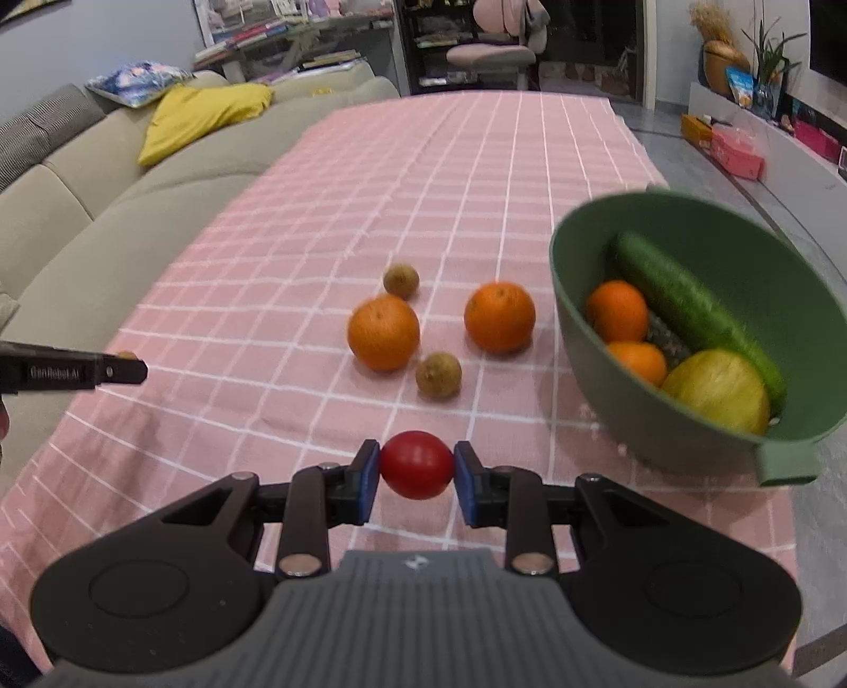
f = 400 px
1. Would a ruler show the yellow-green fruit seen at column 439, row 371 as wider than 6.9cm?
no
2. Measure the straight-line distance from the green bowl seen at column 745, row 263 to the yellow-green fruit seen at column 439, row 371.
The distance is about 24.6cm.
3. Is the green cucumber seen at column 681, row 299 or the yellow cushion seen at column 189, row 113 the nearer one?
The green cucumber, it seems.
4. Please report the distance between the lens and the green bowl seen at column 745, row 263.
Looks like 21.7cm.
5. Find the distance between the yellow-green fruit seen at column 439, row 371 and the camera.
23.5cm, roughly.
